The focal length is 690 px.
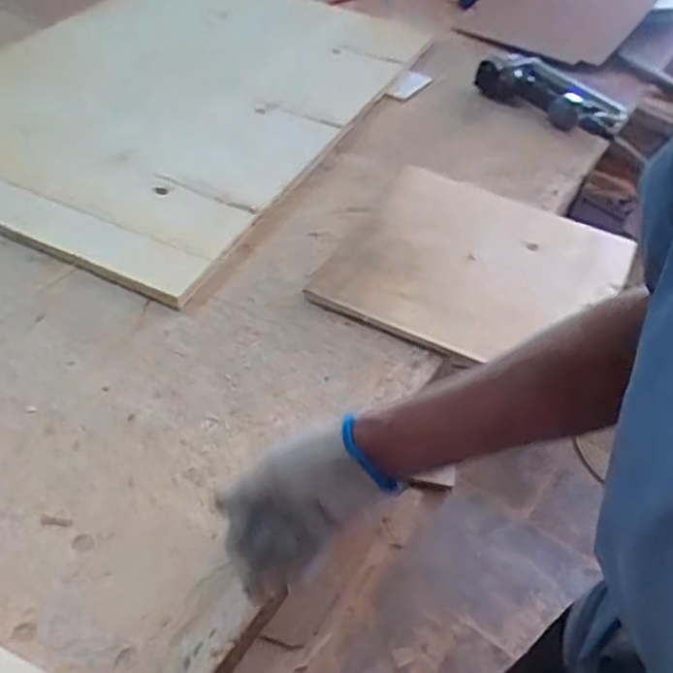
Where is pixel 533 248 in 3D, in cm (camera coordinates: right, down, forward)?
(25.9, -11.5, 90.5)

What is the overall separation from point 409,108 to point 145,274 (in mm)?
498

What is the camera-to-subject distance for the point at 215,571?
583 mm

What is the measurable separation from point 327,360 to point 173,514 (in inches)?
9.31

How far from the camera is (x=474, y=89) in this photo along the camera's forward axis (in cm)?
117.0

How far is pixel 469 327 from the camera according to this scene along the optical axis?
0.806 meters

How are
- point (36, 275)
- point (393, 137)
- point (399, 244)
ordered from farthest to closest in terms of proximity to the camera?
point (393, 137) > point (399, 244) > point (36, 275)

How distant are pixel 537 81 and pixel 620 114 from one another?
0.491ft

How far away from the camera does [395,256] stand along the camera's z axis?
880 mm

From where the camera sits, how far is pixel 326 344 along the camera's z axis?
2.525ft

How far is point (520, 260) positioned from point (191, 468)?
49.0 centimetres

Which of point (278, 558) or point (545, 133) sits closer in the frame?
point (278, 558)

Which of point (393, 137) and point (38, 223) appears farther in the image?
point (393, 137)

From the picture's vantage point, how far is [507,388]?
1.718 ft

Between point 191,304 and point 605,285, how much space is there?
0.513m

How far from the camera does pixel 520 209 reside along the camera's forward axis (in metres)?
0.971

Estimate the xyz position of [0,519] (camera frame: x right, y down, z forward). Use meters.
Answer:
(-0.289, 0.157, 0.594)

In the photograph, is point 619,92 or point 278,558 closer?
point 278,558

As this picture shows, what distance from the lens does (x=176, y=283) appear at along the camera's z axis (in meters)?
1.046

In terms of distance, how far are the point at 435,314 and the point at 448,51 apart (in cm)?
63.6

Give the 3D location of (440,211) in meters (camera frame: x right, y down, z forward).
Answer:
(0.144, -0.172, 0.950)

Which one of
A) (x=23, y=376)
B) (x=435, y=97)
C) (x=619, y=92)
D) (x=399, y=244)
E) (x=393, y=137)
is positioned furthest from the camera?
(x=619, y=92)

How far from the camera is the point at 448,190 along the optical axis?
0.982 m
